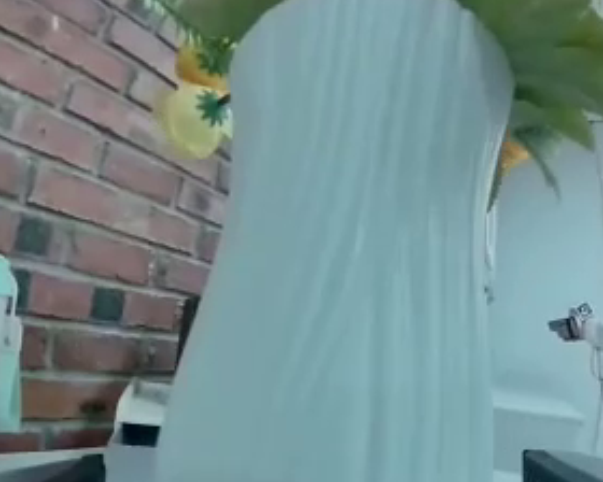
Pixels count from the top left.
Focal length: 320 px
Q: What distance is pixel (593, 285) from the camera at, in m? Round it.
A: 1.59
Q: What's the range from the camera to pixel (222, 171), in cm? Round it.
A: 56
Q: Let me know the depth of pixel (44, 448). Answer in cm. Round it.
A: 28
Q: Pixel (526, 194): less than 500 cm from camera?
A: Yes
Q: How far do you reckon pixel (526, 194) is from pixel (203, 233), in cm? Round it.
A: 227
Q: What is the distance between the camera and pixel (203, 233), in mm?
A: 521
